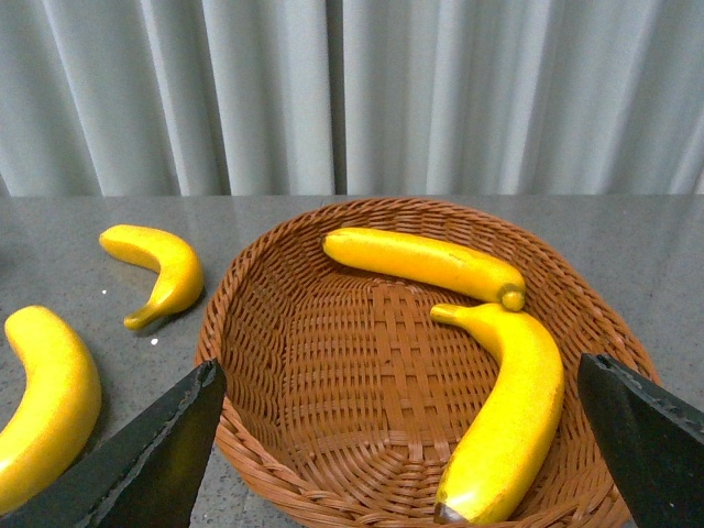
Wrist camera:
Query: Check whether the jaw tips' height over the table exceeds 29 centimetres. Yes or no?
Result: No
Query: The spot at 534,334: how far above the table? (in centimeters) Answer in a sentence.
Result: The spot at 534,334 is 4.9 centimetres above the table.
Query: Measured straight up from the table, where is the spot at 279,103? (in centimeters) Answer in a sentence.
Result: Measured up from the table, the spot at 279,103 is at 12.5 centimetres.
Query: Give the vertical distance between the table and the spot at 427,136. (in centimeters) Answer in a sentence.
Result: Relative to the table, the height of the spot at 427,136 is 8.0 centimetres.
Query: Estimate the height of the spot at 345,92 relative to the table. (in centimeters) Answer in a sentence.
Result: Relative to the table, the height of the spot at 345,92 is 14.2 centimetres.
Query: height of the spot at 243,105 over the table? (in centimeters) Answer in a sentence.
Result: Relative to the table, the height of the spot at 243,105 is 12.5 centimetres.
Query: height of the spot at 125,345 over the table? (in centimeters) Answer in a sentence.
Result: Measured up from the table, the spot at 125,345 is at 0.0 centimetres.
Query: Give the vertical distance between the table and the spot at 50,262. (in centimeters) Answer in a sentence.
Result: Relative to the table, the height of the spot at 50,262 is 0.0 centimetres.
